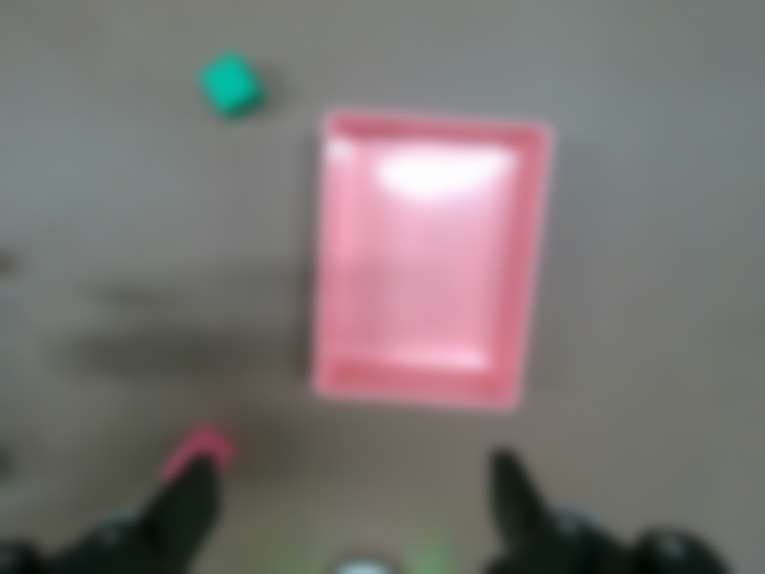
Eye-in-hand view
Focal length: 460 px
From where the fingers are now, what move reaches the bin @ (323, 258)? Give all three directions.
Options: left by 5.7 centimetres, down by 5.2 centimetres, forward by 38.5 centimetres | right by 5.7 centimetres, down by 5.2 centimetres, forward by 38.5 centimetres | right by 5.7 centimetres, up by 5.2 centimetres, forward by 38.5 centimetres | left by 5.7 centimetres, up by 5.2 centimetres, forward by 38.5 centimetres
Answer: left by 5.7 centimetres, up by 5.2 centimetres, forward by 38.5 centimetres
